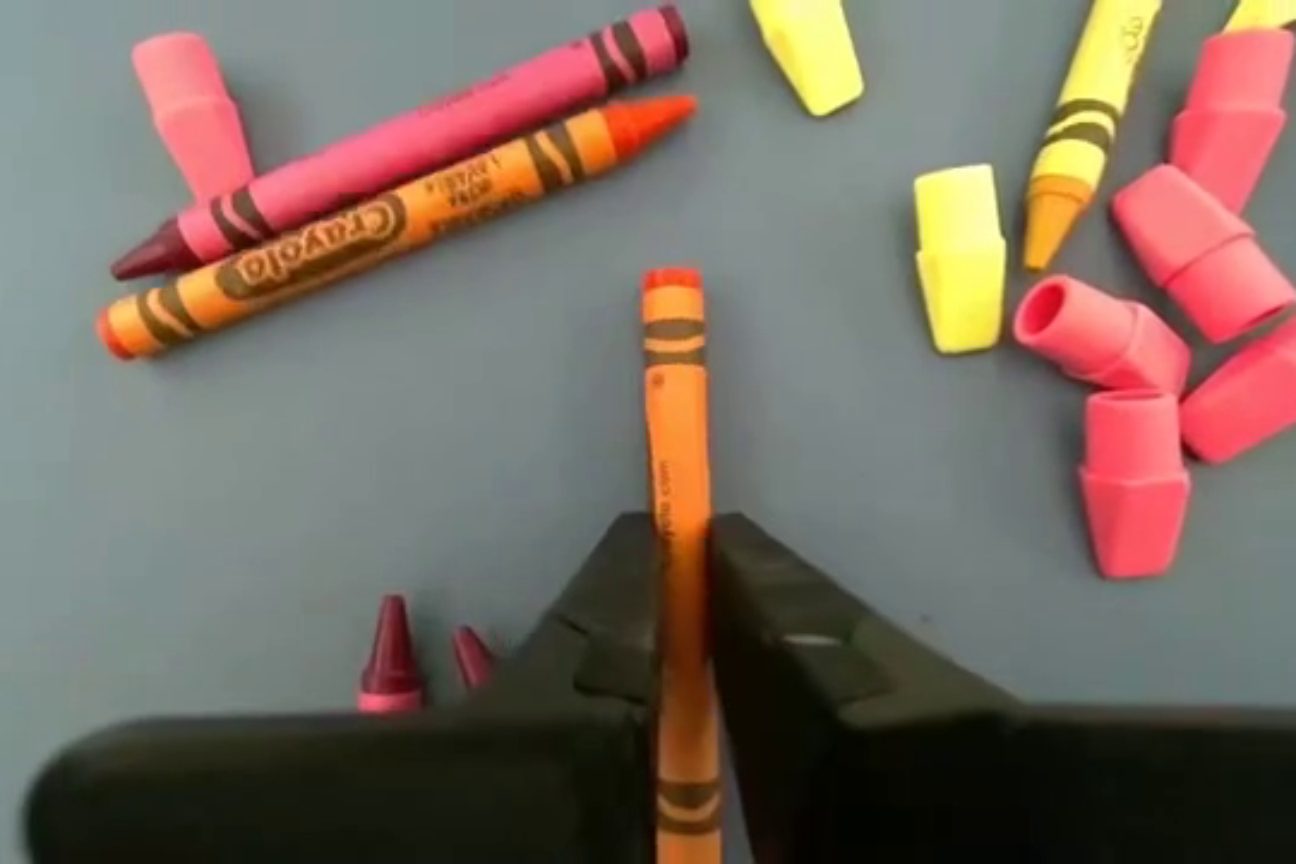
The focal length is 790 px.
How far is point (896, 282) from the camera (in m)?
0.11
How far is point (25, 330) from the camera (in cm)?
11.5
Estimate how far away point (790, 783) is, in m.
0.07
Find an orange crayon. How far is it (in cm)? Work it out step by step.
Pixel: (555, 157)
Endpoints: (103, 341), (695, 101)
Apparent size = √((695 − 103)² + (341 − 101)²) = 639 px
Real size ≈ 8.8 cm
Distance from the camera = focal length × real size ÷ apparent size = 790 × 8.8 ÷ 639 = 10.9 cm
